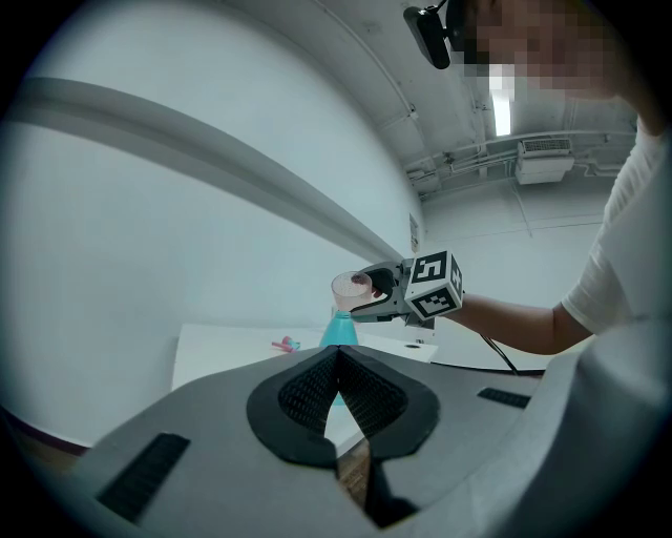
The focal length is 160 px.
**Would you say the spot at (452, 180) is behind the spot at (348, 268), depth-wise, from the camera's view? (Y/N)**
Y

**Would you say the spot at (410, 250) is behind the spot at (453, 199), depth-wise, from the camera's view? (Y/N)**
N

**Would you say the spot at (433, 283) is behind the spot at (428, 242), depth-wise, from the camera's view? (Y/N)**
N

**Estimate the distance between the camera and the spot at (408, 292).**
around 21 centimeters

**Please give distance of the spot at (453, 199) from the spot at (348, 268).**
around 295 centimeters

